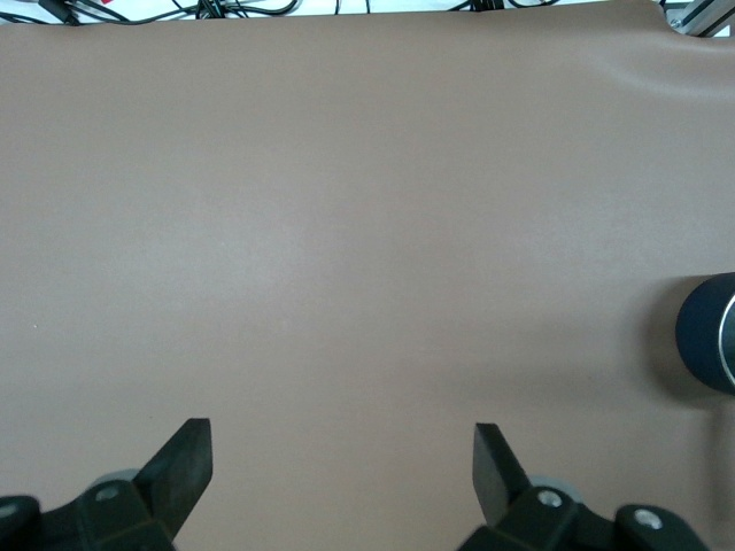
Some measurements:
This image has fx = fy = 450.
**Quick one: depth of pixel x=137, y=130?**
roughly 61.8 cm

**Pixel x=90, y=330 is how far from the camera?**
roughly 61.3 cm

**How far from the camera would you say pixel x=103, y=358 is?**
roughly 61.2 cm

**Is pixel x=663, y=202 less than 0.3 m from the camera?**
no

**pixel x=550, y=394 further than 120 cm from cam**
no

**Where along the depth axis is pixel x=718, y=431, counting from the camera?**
roughly 58.3 cm

